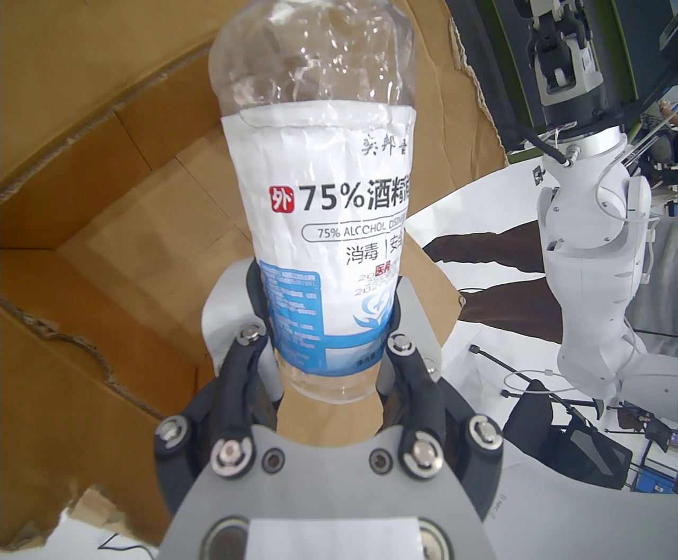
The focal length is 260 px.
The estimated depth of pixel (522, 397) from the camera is one hundred twenty-two centimetres.
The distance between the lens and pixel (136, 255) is thirty-one centimetres.
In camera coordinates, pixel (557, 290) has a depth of thirty-seven centimetres.
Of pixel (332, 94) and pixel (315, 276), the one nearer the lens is pixel (332, 94).
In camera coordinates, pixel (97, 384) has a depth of fifteen centimetres.
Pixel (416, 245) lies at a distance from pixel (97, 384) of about twenty-nine centimetres.
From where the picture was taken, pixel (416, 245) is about twenty-eight centimetres away.
